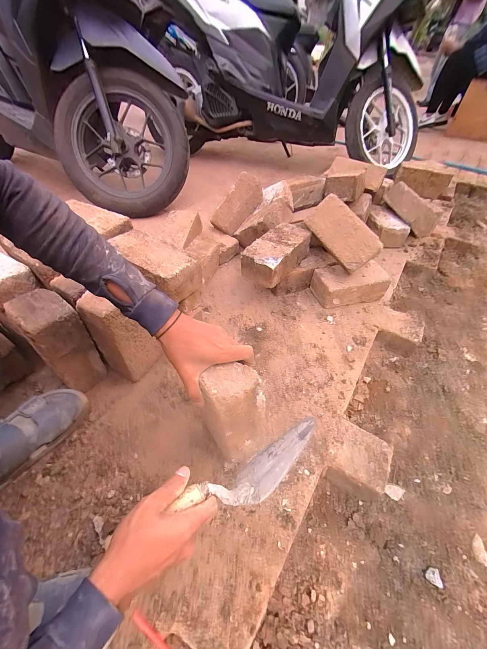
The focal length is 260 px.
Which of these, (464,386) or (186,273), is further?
(464,386)

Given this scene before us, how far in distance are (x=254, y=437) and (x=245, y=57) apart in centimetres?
193.0

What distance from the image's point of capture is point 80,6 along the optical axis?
3.027 ft

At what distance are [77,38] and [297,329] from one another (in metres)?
1.273

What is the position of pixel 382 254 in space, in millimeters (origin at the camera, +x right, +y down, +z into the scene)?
(529, -261, 1048)

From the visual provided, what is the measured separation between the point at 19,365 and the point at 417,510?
88.8 centimetres

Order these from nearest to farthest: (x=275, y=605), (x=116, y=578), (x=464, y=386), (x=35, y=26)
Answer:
1. (x=116, y=578)
2. (x=275, y=605)
3. (x=464, y=386)
4. (x=35, y=26)

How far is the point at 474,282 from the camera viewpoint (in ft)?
3.573

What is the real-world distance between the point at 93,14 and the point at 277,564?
163.5 centimetres

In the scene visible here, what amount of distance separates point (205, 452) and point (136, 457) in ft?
0.422

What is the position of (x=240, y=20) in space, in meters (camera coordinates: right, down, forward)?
(-0.021, -1.538, 1.439)

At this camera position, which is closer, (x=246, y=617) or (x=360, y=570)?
(x=246, y=617)

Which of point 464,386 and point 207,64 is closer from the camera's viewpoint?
point 464,386

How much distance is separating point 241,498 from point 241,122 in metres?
1.918

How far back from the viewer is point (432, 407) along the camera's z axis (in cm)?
66.8

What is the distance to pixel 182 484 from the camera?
1.023 ft

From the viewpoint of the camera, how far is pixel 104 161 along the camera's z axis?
117.3 cm

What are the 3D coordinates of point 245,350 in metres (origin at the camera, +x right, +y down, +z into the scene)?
(0.002, 0.039, 0.369)

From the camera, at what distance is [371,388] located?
2.308ft

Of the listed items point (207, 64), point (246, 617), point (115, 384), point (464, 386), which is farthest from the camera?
point (207, 64)

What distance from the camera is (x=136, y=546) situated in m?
0.252

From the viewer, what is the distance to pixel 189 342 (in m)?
0.343

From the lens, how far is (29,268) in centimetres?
50.9
